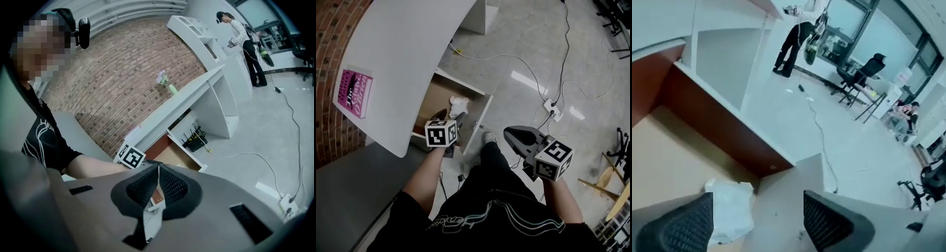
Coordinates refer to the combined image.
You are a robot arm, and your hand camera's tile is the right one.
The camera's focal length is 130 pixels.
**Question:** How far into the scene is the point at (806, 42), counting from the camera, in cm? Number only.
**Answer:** 183.2

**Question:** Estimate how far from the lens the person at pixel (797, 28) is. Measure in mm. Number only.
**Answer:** 1617

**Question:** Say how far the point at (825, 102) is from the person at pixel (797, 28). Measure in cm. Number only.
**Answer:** 118.3

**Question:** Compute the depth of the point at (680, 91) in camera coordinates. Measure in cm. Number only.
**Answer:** 15.4

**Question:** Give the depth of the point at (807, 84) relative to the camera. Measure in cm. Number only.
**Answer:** 234.2

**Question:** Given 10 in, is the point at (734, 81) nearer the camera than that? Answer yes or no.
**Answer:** No.

